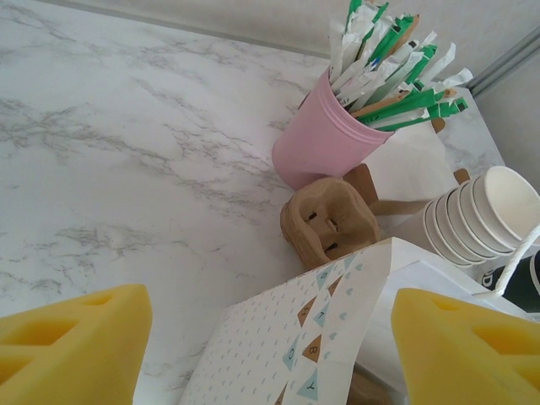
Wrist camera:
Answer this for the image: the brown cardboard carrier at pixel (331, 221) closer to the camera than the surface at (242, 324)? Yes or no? no
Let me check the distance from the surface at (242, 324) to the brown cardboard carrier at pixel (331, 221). Going straight from the surface at (242, 324) to the brown cardboard carrier at pixel (331, 221) covers 197 mm.
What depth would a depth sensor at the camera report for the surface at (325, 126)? From where the picture was taken, the surface at (325, 126) is about 366 mm away.
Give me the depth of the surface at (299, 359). The surface at (299, 359) sits 160 mm from the camera.
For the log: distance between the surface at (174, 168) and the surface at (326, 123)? The distance of the surface at (174, 168) from the surface at (326, 123) is about 195 mm.
